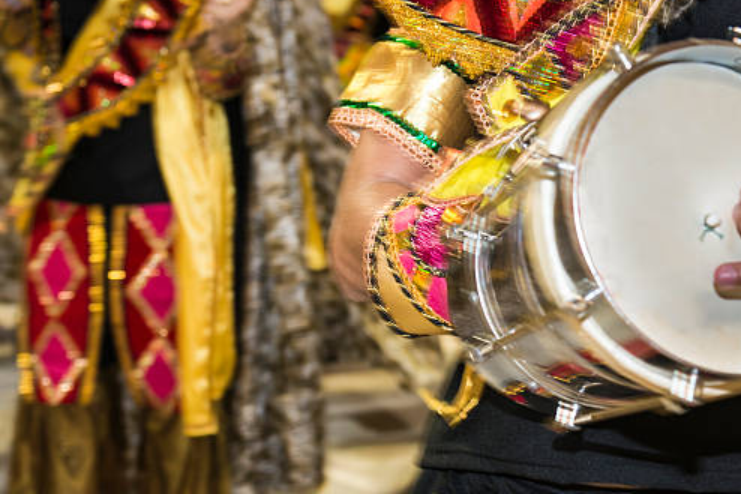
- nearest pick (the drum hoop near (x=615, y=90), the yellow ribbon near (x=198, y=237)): the drum hoop
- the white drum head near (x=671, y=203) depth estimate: 1.10m
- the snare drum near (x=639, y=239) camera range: 1.09m
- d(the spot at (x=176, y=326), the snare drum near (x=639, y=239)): 1.38m
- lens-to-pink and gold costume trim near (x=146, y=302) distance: 2.34m
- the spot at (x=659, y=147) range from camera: 1.11m
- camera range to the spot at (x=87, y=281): 2.32m
